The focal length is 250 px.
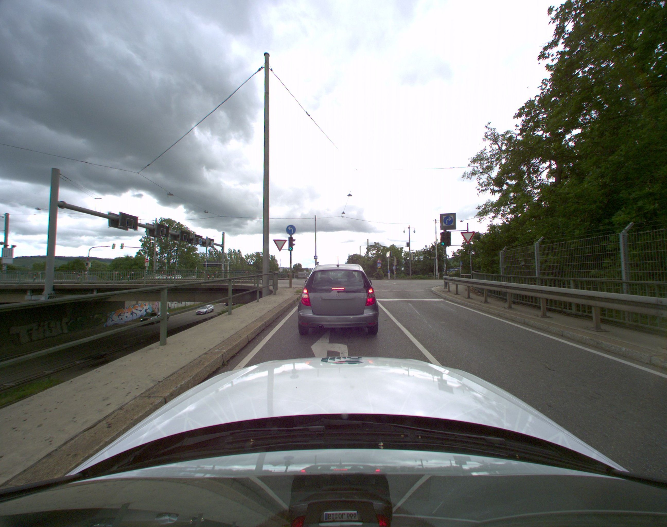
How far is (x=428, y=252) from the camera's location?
5142 centimetres

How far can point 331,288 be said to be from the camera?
522 cm

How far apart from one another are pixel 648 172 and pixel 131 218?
3178cm

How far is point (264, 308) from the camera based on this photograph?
305 inches

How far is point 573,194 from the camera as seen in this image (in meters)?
8.96

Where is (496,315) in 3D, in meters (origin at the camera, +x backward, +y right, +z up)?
(-7.38, 4.68, -1.57)

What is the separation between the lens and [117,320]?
38.2 m

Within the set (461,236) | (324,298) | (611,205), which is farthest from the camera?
(461,236)

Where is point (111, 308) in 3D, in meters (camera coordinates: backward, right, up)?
(-37.32, -33.87, -6.85)

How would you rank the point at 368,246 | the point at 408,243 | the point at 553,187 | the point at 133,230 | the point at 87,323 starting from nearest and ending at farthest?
the point at 553,187 → the point at 133,230 → the point at 408,243 → the point at 87,323 → the point at 368,246

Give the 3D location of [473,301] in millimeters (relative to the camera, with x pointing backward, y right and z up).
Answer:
(-9423, 5092, -1485)

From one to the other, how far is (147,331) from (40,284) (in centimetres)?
1619

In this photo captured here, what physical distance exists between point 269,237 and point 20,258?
54438mm

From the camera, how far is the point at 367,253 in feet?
243

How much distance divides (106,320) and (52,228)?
2668 cm

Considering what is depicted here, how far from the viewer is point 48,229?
16.6m

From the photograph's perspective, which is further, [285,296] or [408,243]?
[408,243]

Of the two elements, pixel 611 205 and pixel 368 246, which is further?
pixel 368 246

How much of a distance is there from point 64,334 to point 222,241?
21.7 m

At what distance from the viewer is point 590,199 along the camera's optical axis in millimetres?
8917

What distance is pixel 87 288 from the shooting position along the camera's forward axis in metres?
16.9

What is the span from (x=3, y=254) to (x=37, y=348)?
25.1m

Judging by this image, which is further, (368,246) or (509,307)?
(368,246)
